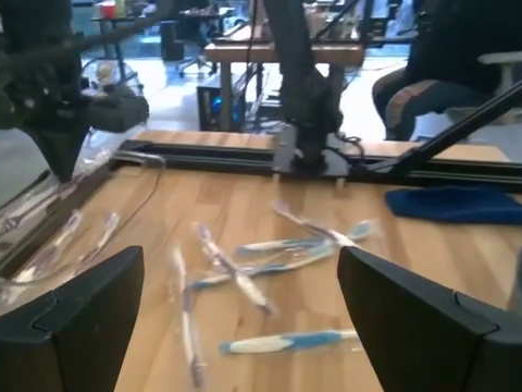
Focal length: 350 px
**Question:** How far away from the fingertips is the toothbrush at (284, 342), in millimetres? Return JSON.
**Answer:** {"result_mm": 269}

